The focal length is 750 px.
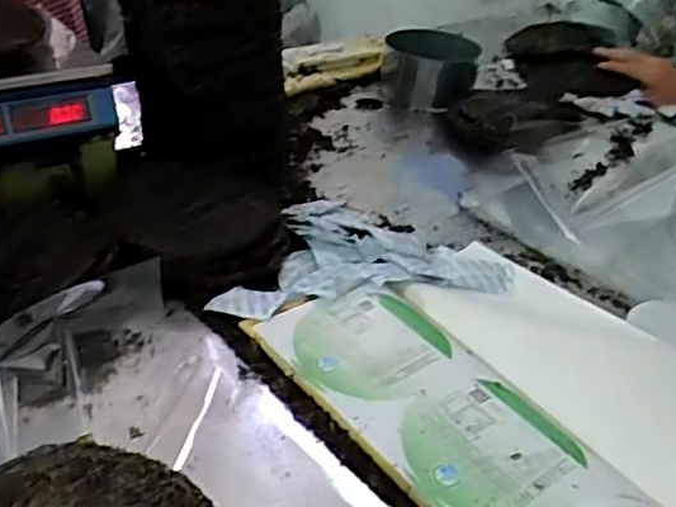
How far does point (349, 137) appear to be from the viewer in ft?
4.253

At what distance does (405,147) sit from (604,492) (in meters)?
0.778

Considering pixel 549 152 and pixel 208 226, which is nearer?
pixel 208 226

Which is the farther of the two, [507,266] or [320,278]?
[507,266]

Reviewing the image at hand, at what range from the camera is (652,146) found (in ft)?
4.634

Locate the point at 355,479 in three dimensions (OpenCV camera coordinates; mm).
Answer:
(15, 196, 649)

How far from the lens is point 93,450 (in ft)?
1.450

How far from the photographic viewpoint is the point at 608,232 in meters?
1.223

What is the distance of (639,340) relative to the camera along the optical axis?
777 mm

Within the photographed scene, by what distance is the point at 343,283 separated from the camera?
0.835 m

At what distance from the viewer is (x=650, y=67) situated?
4.061 ft

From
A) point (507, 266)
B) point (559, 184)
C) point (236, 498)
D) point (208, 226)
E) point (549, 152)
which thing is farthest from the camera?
point (549, 152)

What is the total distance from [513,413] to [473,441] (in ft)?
0.181

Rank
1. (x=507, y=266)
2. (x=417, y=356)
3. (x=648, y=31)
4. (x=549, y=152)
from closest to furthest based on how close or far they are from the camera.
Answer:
(x=417, y=356) < (x=507, y=266) < (x=549, y=152) < (x=648, y=31)

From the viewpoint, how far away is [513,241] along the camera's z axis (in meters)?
1.058

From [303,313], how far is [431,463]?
0.224 metres

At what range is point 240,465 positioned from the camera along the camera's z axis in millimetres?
650

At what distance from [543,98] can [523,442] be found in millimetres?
855

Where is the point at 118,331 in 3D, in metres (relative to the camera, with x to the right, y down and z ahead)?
(-0.228, 0.081, 0.766)

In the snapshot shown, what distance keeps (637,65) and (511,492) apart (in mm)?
874

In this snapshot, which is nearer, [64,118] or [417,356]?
[417,356]

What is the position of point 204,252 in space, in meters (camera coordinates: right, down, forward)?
(-0.145, -0.001, 0.809)

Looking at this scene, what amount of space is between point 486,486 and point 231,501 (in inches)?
8.47
